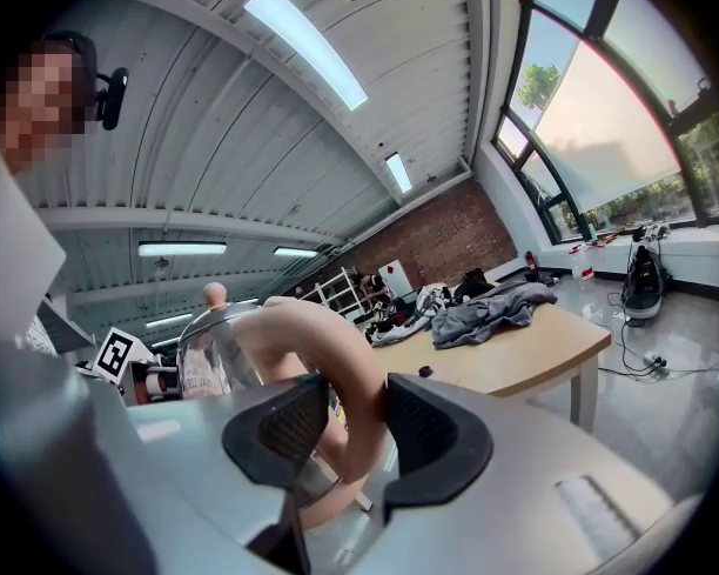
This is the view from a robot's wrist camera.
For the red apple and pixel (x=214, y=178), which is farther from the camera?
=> red apple not visible
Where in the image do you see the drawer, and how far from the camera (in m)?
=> can't see any drawer
Where in the image can you see the beige curved handle?
=> (x=330, y=355)
How far is pixel (x=244, y=211) away from pixel (x=512, y=262)?
=> 5.08 m
